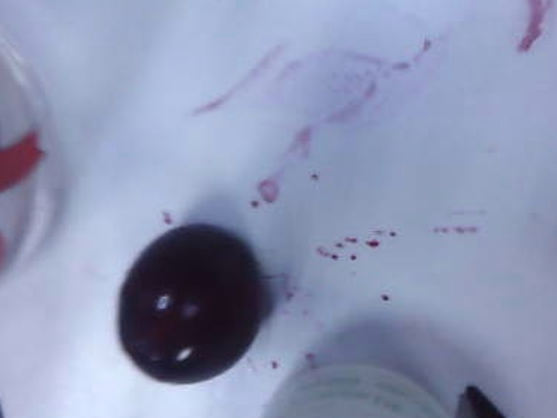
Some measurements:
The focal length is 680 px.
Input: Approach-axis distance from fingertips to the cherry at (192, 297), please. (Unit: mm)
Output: 27 millimeters
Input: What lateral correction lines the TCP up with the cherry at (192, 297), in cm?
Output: left 1.0 centimeters
